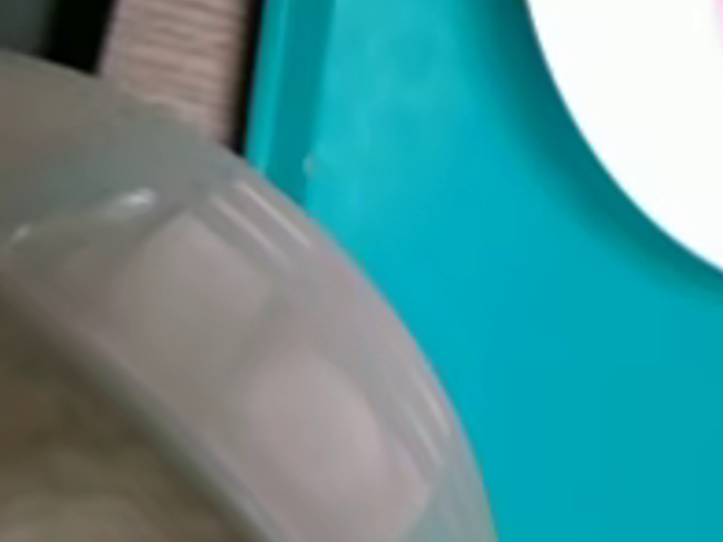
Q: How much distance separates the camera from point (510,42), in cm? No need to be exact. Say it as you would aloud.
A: twenty-eight centimetres
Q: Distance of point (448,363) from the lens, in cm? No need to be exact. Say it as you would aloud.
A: twenty-eight centimetres
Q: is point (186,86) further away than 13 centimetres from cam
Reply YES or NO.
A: YES
